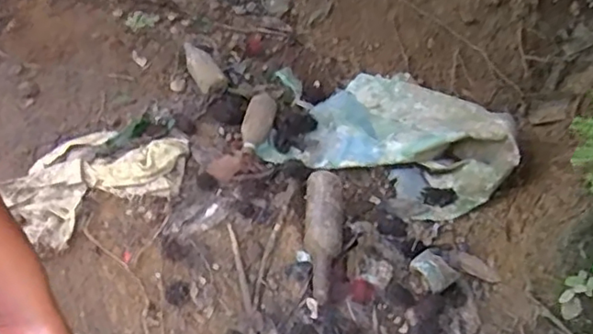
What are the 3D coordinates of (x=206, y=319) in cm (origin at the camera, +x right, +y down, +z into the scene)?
(-18.0, 30.7, 123.8)

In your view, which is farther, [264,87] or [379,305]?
[264,87]

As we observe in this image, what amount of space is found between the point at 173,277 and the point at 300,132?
48.5cm

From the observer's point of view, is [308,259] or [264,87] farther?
[264,87]

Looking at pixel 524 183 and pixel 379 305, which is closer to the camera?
pixel 379 305

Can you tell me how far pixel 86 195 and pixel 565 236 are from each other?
100.4 centimetres

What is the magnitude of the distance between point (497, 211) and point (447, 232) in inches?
5.08

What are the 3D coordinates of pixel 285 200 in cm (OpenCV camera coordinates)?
(-2.4, 7.7, 141.5)

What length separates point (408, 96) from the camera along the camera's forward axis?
1580 millimetres

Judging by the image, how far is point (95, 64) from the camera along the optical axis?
1.675 m

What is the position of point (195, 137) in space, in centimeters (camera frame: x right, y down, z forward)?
(-24.7, -7.3, 150.2)

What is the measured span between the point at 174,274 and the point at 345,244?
369 mm

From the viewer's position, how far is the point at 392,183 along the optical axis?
1.464m

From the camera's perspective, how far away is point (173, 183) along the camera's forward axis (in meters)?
1.406

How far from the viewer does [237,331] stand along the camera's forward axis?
1223 millimetres

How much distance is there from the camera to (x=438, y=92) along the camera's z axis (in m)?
1.591

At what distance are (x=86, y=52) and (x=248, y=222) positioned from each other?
71.5 cm

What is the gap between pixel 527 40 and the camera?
62.45 inches

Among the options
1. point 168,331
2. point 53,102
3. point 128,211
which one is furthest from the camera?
point 53,102

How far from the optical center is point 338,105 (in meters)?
1.600

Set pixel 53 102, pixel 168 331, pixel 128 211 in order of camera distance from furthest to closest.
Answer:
pixel 53 102 > pixel 128 211 > pixel 168 331

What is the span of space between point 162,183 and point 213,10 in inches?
25.95

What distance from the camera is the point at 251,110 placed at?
153.8 centimetres
